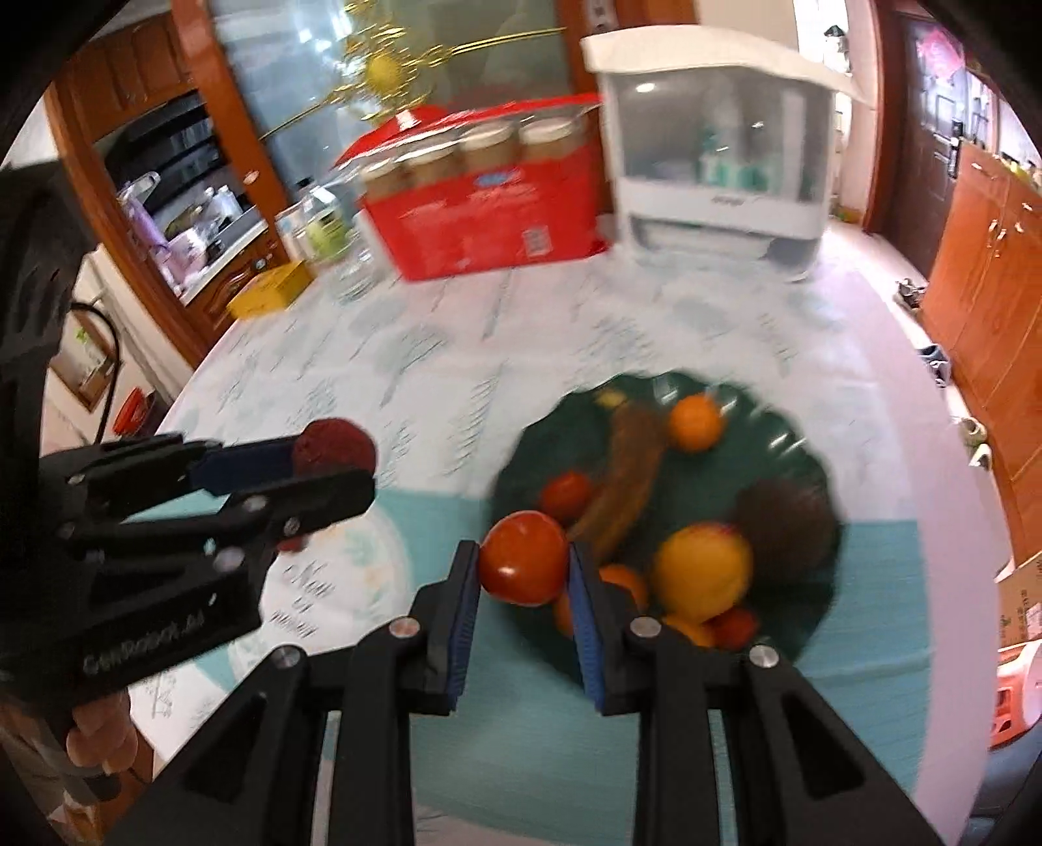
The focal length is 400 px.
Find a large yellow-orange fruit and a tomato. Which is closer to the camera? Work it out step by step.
Large yellow-orange fruit: pixel (704, 573), depth ≈ 17.8 cm
Tomato: pixel (525, 557), depth ≈ 11.1 cm
Comparison: 11.1 < 17.8
Closer to the camera: tomato
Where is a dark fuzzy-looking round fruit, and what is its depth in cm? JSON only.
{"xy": [785, 521], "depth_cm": 17.9}
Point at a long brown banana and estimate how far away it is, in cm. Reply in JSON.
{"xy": [629, 476], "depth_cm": 23.6}
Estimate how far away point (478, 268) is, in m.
0.487
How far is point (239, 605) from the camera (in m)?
0.063
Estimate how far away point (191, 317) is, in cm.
102.4
